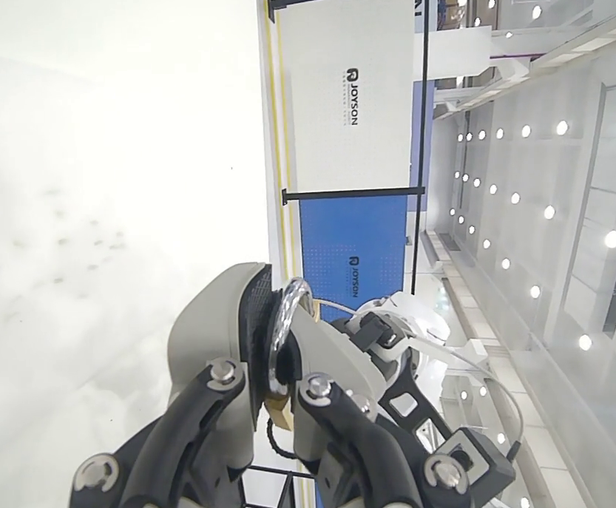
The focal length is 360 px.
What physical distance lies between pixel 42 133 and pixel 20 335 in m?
0.12

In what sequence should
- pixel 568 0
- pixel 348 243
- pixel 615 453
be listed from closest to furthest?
1. pixel 348 243
2. pixel 615 453
3. pixel 568 0

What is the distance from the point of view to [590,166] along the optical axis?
28.038ft

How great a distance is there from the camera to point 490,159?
11.19 metres

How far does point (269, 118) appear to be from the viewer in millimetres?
2812

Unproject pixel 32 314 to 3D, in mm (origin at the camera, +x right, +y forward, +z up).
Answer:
(-163, 191, -35)

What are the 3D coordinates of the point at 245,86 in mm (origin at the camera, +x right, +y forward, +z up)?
(-92, 545, 247)

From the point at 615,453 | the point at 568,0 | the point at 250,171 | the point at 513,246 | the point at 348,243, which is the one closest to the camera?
the point at 250,171

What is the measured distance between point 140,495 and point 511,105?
42.501 ft

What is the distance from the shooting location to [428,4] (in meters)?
2.60

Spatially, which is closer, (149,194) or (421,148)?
(149,194)

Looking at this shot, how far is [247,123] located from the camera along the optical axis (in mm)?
557

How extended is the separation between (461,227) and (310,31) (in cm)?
1005.5

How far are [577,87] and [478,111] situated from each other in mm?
2717

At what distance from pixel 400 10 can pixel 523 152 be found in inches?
368.01

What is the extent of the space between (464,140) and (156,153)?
12.16m

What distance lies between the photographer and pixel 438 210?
11654 mm

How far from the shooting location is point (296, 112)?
295.1 centimetres

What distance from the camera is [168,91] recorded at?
33.8 cm

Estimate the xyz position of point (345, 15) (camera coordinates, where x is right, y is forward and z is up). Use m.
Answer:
(0.260, 2.669, 1.665)

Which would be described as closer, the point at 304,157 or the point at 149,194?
the point at 149,194

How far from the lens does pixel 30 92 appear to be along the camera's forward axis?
0.20 meters

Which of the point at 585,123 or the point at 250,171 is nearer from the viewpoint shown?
the point at 250,171
